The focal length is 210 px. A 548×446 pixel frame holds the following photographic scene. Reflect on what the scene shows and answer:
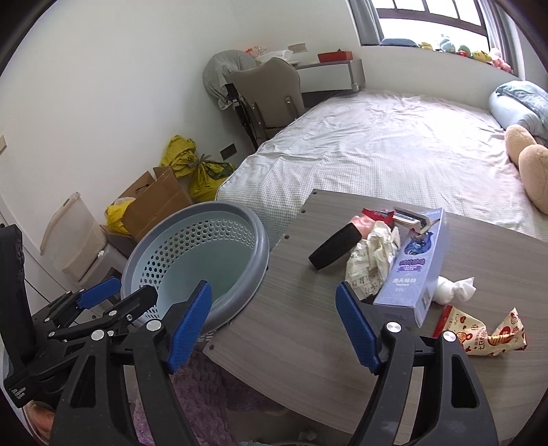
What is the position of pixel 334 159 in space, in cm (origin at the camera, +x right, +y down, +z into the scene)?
(18.3, -21.2, 59.7)

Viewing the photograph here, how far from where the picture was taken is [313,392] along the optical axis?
0.495 feet

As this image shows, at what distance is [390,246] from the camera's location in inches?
6.91

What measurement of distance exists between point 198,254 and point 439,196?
1.906ft

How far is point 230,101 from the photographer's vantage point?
1300 millimetres

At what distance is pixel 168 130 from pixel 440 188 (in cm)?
148.5

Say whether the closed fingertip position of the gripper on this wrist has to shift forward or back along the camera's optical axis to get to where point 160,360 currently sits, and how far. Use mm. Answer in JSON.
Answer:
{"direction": "back", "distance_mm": 73}

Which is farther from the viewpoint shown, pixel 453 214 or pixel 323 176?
pixel 323 176

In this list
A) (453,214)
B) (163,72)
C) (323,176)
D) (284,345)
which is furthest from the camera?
(163,72)

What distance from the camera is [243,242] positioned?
410 millimetres

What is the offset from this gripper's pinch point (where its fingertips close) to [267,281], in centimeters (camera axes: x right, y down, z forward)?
(-1.0, 2.9, 13.1)

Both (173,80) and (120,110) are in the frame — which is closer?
(120,110)

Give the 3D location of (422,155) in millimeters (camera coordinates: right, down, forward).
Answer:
(459, -229, 504)

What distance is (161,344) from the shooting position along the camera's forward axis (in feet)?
0.215

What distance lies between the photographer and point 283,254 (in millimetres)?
285

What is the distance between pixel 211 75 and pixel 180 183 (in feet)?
2.715

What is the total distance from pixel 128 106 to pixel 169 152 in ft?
1.462

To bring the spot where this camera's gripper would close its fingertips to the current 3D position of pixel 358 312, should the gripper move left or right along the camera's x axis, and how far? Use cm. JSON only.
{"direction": "right", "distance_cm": 3.8}

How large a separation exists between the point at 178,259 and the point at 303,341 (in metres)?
0.334

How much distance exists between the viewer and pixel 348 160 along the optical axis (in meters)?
0.577

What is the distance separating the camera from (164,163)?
118.4 cm

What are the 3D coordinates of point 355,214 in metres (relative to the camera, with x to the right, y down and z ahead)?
(0.120, -0.023, 0.298)

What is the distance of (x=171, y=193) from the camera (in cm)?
102.1

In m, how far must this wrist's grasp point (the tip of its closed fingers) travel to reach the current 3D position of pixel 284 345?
0.107

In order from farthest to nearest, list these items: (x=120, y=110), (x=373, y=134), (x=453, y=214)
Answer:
1. (x=120, y=110)
2. (x=373, y=134)
3. (x=453, y=214)

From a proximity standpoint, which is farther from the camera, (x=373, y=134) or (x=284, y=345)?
(x=373, y=134)

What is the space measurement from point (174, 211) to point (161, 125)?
617 mm
